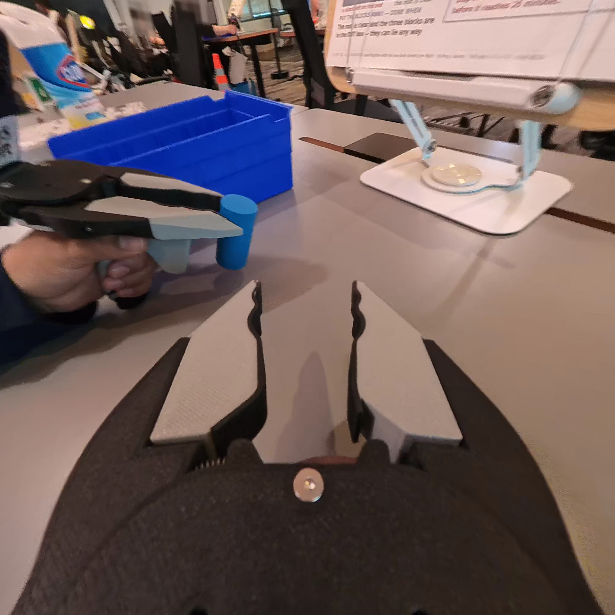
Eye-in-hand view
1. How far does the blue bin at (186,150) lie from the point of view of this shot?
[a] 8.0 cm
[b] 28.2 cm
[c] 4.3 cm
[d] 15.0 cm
b
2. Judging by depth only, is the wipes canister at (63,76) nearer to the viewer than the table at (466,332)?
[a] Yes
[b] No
b
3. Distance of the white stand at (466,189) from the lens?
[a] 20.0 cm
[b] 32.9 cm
b
